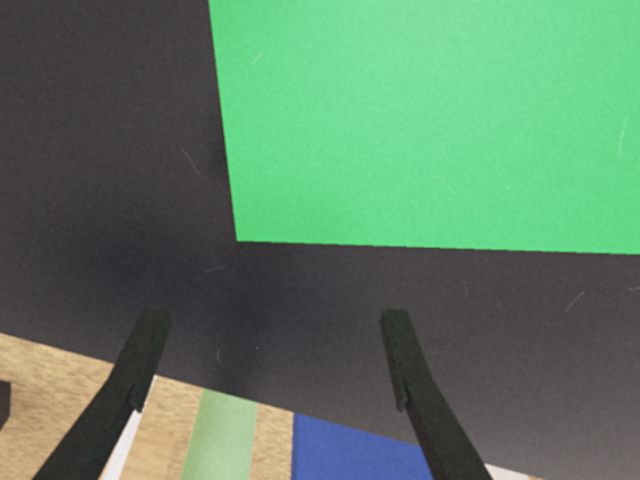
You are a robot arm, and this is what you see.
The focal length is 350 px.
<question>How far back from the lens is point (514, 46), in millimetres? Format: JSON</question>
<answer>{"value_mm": 134}</answer>
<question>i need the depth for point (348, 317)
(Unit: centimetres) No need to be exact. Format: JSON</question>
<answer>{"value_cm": 24}</answer>
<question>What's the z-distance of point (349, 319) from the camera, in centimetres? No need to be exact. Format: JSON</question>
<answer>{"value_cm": 24}</answer>
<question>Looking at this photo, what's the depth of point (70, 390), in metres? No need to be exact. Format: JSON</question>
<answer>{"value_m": 1.65}</answer>
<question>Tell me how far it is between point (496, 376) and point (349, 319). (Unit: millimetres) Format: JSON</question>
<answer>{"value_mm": 140}</answer>
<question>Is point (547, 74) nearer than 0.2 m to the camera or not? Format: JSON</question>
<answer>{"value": true}</answer>
